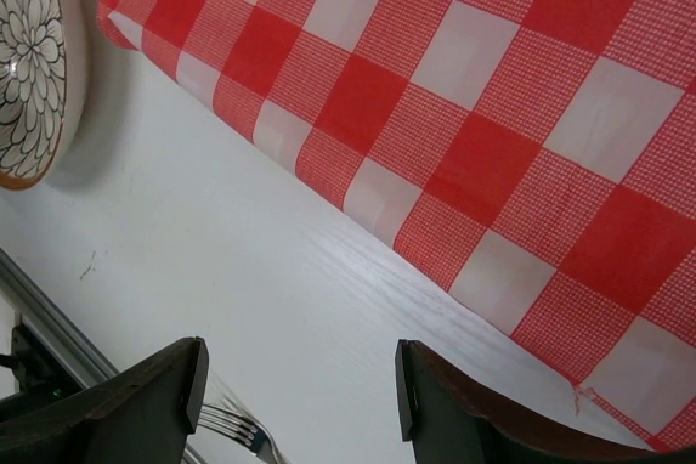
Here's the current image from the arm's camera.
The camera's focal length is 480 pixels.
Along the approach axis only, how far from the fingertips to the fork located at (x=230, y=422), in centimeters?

approx. 6.1 centimeters

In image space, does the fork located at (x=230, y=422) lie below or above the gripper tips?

below

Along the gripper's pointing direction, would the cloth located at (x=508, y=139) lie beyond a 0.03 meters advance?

yep

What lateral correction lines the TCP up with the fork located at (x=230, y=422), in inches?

left 2.2 inches

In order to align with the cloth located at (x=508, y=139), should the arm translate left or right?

right

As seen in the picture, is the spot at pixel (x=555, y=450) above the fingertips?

nope

